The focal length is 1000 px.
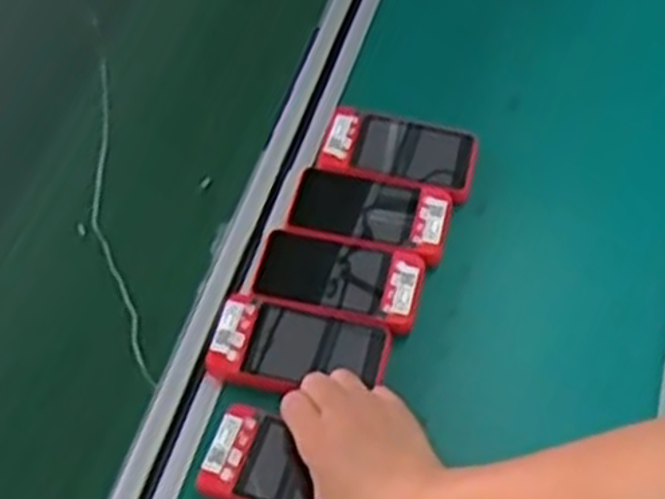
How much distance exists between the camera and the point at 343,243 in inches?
29.36

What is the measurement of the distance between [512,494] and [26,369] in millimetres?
445

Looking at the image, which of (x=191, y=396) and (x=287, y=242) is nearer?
(x=191, y=396)

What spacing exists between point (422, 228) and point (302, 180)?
0.339 feet

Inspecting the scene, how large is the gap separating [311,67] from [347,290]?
23.4cm

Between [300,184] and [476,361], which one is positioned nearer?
[476,361]

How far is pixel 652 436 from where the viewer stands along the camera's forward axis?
0.461 m

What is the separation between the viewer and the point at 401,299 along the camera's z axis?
71.3cm

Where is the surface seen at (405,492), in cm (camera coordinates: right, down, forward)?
(4.1, 13.8, 56.3)

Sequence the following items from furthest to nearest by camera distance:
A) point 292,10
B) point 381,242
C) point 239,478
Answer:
point 292,10, point 381,242, point 239,478

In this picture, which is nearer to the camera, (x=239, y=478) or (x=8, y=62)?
(x=239, y=478)

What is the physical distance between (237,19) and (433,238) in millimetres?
317

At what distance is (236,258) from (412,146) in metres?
0.170

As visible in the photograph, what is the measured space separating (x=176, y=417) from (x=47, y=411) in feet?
0.575

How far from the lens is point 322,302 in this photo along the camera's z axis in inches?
28.36

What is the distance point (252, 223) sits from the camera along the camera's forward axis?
0.775 metres

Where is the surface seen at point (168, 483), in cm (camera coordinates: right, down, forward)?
(-10.4, 14.8, 64.4)

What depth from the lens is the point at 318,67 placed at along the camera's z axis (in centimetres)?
85.9

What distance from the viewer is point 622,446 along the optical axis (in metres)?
0.470

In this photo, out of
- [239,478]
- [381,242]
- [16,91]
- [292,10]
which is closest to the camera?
[239,478]

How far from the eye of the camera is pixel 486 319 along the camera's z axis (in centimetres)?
72.1

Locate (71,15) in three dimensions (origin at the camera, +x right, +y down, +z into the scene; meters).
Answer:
(-0.216, -0.195, 0.855)

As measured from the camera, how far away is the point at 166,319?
0.745 metres
